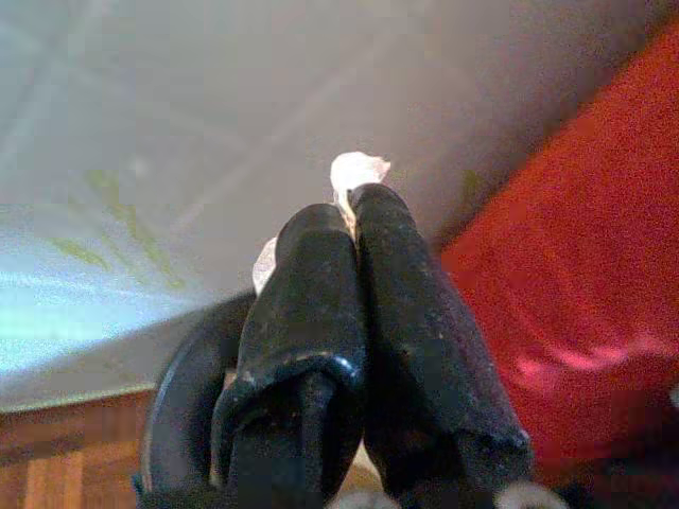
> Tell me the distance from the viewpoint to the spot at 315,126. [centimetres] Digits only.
22.4
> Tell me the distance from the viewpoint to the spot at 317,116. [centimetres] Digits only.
21.7
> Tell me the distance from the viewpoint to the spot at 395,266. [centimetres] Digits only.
6.4
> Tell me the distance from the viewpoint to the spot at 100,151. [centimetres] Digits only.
20.9
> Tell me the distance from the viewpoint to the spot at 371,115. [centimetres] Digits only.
22.4
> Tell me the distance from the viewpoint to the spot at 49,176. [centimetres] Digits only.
21.8
